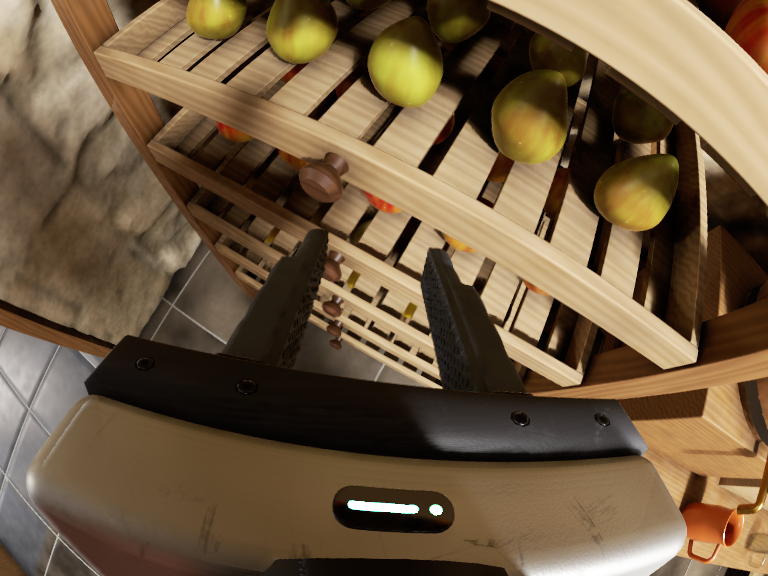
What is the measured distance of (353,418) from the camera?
68mm

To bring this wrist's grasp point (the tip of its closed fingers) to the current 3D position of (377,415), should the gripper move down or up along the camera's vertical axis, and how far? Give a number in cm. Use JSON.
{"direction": "down", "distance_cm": 4.2}

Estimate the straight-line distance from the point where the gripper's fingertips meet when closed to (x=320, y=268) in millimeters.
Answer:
40

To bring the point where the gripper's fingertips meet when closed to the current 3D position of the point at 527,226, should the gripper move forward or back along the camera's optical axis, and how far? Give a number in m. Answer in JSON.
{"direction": "forward", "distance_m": 0.051}

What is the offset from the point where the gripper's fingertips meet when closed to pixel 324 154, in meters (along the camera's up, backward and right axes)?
(0.072, -0.026, -0.035)

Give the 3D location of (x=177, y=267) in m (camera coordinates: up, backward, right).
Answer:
(0.064, -1.040, -0.643)

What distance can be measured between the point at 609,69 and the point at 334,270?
302 mm

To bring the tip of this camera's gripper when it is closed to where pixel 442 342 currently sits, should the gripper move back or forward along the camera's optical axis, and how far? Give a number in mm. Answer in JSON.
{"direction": "back", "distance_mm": 64}

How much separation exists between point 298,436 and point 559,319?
1.370ft

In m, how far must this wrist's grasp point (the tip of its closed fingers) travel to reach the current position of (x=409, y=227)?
0.41

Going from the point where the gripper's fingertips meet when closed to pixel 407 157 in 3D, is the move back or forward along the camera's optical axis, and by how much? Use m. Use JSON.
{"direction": "forward", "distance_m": 0.057}

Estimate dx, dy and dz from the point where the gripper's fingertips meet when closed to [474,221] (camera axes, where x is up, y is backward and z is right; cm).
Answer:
(2.3, -1.0, 5.9)

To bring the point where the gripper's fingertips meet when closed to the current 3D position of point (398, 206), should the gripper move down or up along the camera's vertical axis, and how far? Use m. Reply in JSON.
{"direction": "up", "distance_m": 0.038}

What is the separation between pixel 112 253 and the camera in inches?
29.39

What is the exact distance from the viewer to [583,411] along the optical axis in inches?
3.13

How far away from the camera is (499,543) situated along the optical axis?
0.05 metres

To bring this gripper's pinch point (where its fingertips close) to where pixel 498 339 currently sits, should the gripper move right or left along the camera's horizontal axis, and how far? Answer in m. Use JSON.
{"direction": "right", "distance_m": 0.045}

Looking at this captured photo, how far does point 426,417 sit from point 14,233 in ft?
2.57

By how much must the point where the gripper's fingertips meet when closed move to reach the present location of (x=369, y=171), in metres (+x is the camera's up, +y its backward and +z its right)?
(0.057, -0.019, -0.005)

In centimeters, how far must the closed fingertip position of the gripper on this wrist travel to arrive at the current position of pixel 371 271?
17.0
